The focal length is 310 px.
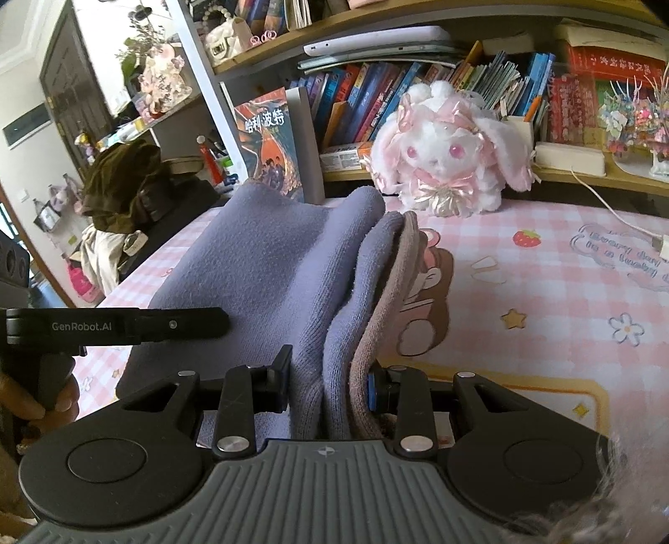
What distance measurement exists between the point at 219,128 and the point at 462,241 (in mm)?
550

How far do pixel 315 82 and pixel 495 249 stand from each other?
1.512 ft

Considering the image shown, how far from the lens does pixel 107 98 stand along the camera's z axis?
117.4 cm

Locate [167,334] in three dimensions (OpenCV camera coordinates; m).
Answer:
(-0.083, 0.029, 0.150)

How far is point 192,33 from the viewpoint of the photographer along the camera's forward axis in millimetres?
460

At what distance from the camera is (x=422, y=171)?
390 mm

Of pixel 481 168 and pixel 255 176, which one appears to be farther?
pixel 255 176

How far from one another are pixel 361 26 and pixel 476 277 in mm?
444

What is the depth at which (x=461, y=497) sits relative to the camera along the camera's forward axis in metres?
0.041

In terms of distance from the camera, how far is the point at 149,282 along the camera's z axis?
566 mm

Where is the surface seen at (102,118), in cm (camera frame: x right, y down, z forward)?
(-131.5, -95.2, 132.6)

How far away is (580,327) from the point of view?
213 mm

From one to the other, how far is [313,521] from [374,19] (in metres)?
0.568

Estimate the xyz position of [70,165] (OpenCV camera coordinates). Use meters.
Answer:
(-2.162, -0.974, 1.885)

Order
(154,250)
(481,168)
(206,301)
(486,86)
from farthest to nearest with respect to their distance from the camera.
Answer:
(154,250)
(486,86)
(481,168)
(206,301)

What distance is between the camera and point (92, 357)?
422 mm

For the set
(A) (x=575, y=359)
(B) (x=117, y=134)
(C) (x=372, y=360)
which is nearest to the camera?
(C) (x=372, y=360)

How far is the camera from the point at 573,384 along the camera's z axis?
7.08 inches

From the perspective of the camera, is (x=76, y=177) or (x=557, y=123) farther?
(x=76, y=177)

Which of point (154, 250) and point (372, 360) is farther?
point (154, 250)

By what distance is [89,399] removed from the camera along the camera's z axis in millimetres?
338

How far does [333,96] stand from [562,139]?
1.409 ft

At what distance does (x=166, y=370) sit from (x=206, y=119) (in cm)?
109.1
